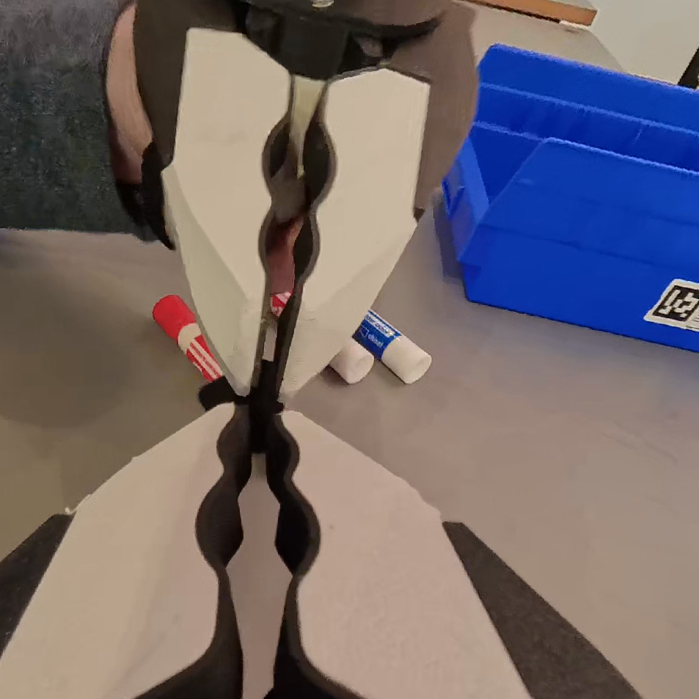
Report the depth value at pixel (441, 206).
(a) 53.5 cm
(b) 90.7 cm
(a) 53.5 cm
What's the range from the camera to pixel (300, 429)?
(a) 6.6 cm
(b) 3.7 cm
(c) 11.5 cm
(c) 11.5 cm
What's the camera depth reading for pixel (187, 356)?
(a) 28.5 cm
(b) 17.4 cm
(a) 28.5 cm
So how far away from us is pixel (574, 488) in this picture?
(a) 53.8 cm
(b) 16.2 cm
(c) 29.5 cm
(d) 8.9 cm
(c) 29.5 cm
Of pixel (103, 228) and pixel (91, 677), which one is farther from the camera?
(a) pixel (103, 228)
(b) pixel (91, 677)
(a) pixel (103, 228)
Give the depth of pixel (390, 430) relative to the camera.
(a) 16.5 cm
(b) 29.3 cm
(b) 29.3 cm
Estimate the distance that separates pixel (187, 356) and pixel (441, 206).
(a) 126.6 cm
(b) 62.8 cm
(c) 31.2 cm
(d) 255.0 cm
(c) 31.2 cm
